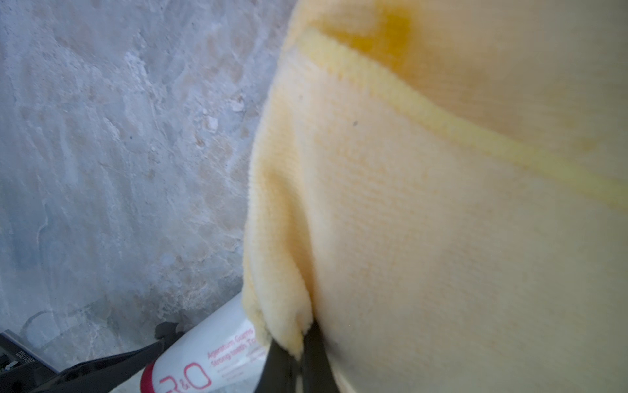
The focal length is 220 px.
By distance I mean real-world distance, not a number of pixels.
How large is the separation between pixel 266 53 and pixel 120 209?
0.14 metres

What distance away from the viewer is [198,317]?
150 millimetres

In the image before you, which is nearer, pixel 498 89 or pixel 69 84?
pixel 498 89

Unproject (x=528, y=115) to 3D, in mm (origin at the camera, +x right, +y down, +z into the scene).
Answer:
(66, -22, 64)

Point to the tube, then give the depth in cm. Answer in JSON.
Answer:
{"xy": [204, 354], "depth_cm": 11.6}

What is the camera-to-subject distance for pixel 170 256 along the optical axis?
0.470 feet

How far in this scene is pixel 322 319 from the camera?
8.0 cm

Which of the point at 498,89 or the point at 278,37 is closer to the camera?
the point at 498,89

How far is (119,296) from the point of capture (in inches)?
7.10

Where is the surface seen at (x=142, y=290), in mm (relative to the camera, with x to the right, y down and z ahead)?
(-121, 66, 165)

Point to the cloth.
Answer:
(442,203)

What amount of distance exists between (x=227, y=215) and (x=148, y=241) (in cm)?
7.2

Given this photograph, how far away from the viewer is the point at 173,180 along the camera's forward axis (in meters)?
0.13

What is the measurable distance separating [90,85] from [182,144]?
7.3 centimetres

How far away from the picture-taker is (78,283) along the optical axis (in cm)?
20.0

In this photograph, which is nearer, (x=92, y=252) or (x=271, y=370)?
(x=271, y=370)

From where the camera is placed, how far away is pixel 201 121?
4.31 inches

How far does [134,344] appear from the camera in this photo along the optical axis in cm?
19.1
